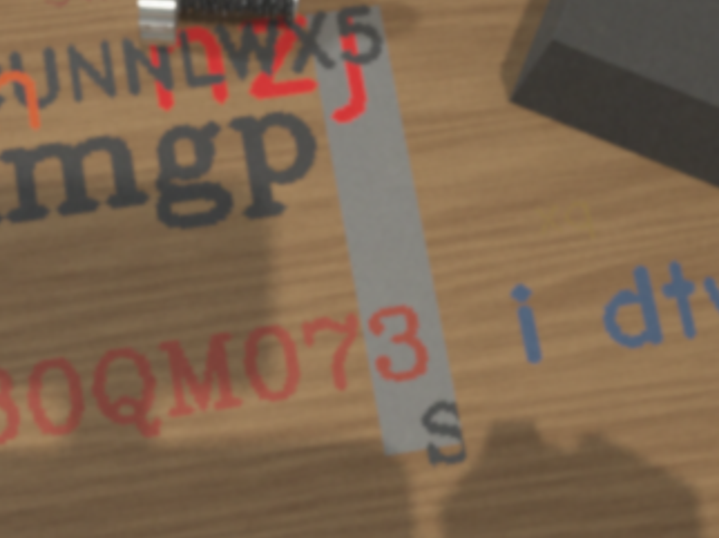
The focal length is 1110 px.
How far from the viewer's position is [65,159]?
198 mm

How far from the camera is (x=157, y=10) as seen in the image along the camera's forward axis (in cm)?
18.9

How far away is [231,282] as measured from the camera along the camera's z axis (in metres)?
0.197

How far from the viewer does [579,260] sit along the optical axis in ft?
0.676

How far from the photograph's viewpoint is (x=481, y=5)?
21.5 cm

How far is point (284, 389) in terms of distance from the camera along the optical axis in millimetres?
193

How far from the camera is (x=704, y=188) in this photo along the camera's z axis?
21.2 cm
